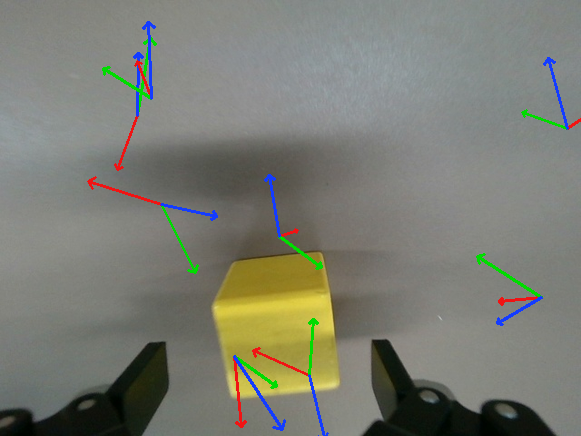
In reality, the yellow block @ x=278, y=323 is 2.0 in wide.
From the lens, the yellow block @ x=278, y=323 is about 5.9 in away.
